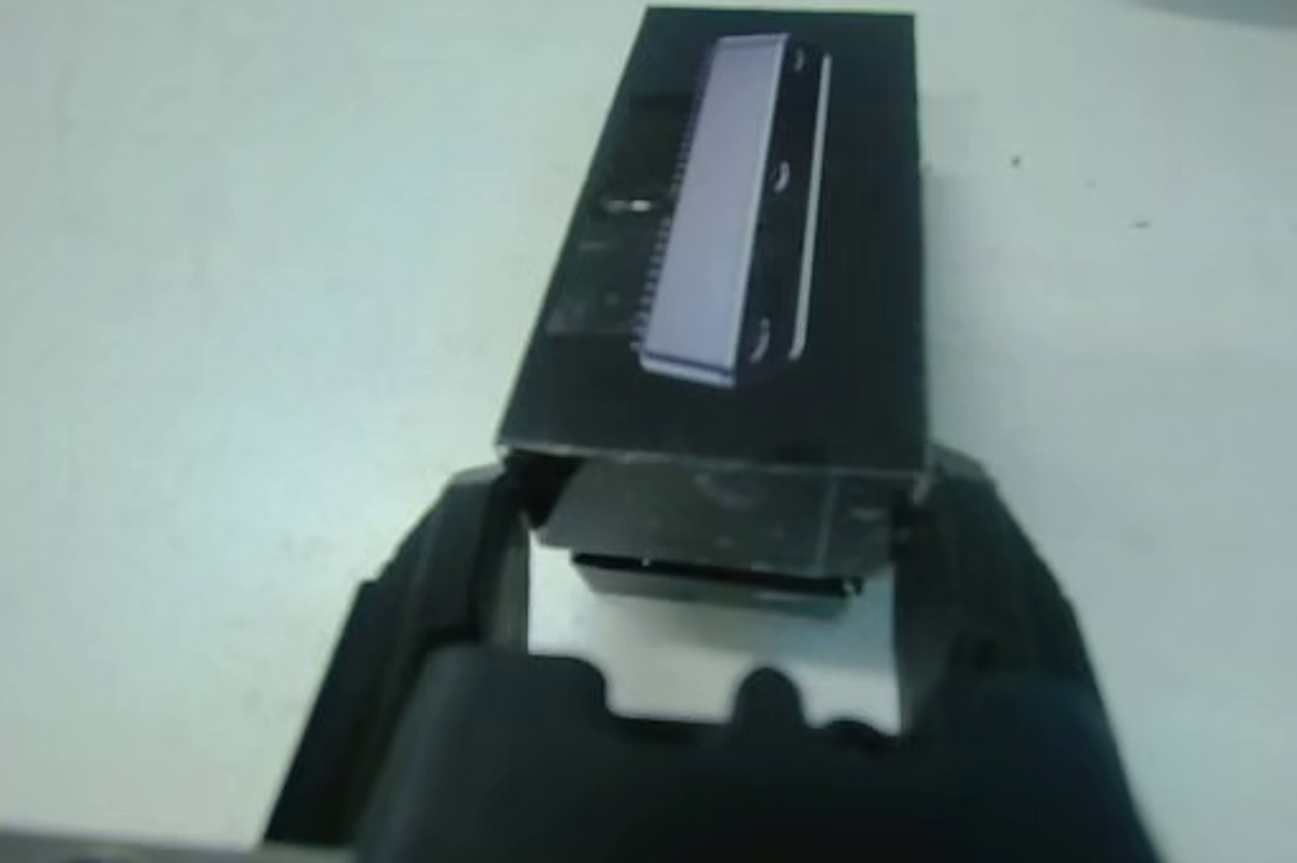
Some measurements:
Give me the range from the camera to the box at (714, 430).
approx. 0.096 m
Grasp planning: width of the box at (714, 430)?
approx. 0.054 m
